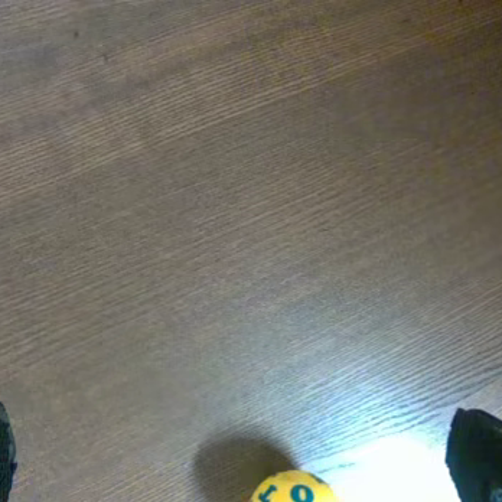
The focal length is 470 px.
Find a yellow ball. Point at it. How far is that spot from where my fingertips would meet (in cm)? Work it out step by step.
Where the fingertips would meet: pixel (235, 429), depth ≈ 9.5 cm
Yellow ball: pixel (293, 496), depth ≈ 28.4 cm
Ahead = object depth - fingertip depth = 28.4 - 9.5 = 18.9 cm
Right of the fingertips ≈ 3.5 cm
Down from the fingertips ≈ 11.1 cm
Distance = √(ahead² + right² + down²) = √(18.9² + 3.5² + 11.1²) = 22.2 cm
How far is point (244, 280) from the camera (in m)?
0.340
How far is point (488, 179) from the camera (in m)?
0.395
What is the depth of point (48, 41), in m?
0.318
